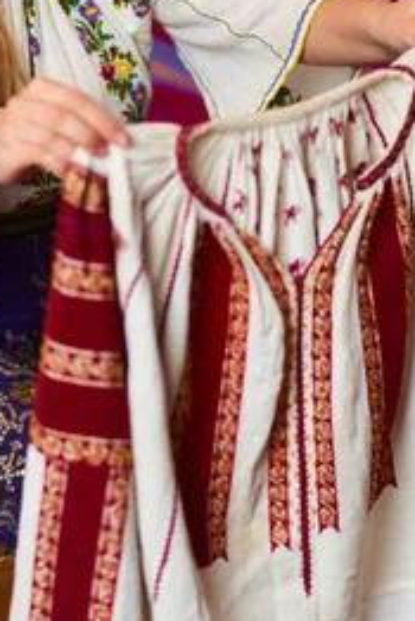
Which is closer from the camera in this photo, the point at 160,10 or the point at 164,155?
the point at 164,155

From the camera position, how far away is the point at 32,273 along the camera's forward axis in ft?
6.42

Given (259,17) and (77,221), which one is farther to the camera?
(259,17)

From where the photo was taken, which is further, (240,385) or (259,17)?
(259,17)

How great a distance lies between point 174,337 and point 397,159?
0.24 meters

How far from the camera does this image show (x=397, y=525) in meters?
1.51

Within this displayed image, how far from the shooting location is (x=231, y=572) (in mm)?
1412

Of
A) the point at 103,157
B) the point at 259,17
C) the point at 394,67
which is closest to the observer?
the point at 103,157

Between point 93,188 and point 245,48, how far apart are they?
2.08 feet

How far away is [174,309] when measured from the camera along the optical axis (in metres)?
1.32

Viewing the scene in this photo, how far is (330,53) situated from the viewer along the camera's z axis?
1777mm

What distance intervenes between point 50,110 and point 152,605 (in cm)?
34

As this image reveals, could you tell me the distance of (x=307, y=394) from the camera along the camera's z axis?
1.40m

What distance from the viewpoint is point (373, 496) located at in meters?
1.49

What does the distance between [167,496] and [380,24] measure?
549mm

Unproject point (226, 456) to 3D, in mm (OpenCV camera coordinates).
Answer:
(13, 101, 1383)

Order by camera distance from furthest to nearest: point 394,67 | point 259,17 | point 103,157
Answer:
point 259,17 > point 394,67 > point 103,157

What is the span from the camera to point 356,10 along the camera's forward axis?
172 cm

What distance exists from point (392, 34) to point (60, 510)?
57 cm

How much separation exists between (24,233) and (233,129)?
25.2 inches

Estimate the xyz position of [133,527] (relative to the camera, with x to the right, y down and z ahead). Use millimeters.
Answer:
(-49, 145, 1332)

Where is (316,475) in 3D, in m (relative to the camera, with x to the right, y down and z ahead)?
(0.08, 0.12, 1.41)

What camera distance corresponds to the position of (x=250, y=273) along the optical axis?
1351mm
